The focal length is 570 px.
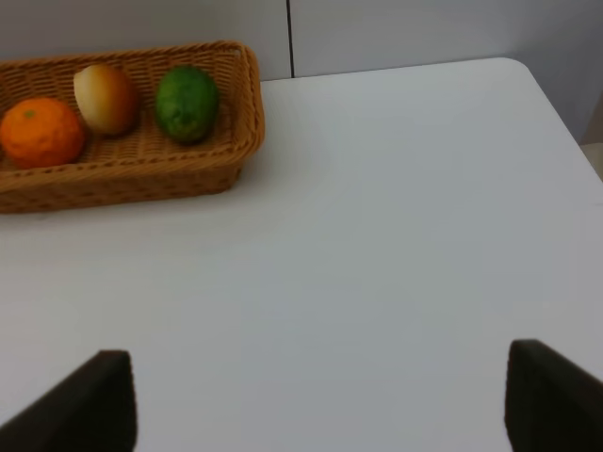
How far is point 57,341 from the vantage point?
1.353ft

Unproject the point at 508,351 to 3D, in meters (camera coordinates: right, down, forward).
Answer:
(0.138, 0.081, 0.380)

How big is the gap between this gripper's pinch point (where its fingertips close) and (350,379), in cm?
26.5

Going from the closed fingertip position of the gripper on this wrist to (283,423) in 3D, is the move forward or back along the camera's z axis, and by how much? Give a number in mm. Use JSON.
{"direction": "forward", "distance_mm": 238}

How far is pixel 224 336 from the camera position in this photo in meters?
0.404

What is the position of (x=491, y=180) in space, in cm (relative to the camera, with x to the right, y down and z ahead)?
(16.4, -4.3, 49.1)

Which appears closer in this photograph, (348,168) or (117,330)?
(117,330)

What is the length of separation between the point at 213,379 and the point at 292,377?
0.053 m

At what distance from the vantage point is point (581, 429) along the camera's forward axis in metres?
0.090

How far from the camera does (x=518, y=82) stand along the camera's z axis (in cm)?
58.6

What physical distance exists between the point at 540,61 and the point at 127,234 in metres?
0.476

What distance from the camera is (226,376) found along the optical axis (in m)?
0.383

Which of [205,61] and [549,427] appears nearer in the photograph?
[549,427]

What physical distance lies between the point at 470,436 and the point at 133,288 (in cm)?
26.3

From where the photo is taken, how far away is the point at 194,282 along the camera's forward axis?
440mm

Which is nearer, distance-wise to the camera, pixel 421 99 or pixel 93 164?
pixel 93 164

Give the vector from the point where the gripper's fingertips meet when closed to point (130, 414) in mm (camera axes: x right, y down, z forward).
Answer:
(-39, 7, -4)

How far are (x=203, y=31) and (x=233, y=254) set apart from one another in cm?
24.8

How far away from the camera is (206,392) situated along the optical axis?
376 millimetres

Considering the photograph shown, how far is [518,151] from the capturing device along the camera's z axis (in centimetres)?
51.4

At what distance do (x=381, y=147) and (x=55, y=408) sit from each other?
468 mm

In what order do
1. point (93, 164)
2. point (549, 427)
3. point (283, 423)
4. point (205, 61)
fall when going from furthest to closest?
point (205, 61), point (93, 164), point (283, 423), point (549, 427)

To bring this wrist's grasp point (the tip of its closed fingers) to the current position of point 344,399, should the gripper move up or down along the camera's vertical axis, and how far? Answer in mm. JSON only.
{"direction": "down", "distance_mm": 78}

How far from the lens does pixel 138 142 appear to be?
0.541 meters

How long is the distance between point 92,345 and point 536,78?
0.543 m

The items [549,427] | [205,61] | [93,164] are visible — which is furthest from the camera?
[205,61]

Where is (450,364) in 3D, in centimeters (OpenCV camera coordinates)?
(9.9, 8.9, 37.6)
